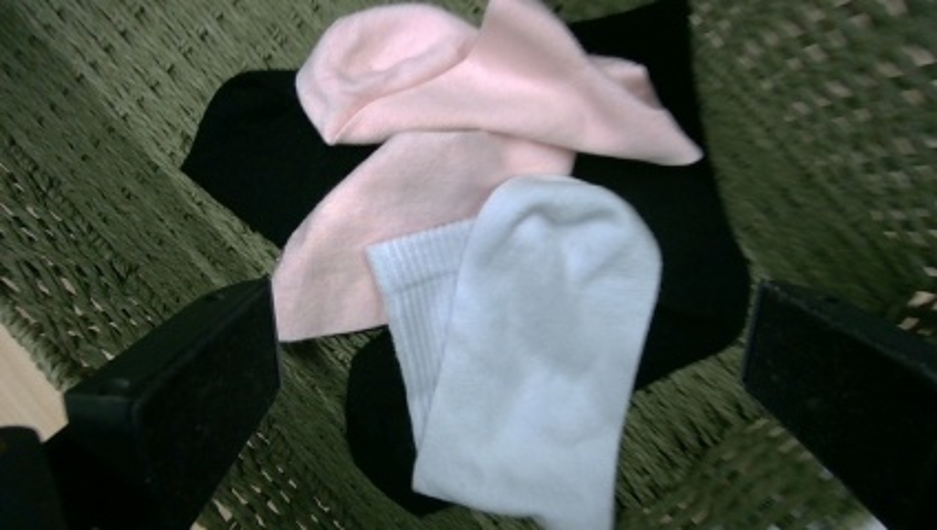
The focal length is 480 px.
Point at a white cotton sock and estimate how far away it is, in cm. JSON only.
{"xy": [518, 330], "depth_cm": 19.1}
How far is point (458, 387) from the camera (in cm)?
19.4
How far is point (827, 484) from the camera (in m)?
0.15
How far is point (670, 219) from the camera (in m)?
0.20
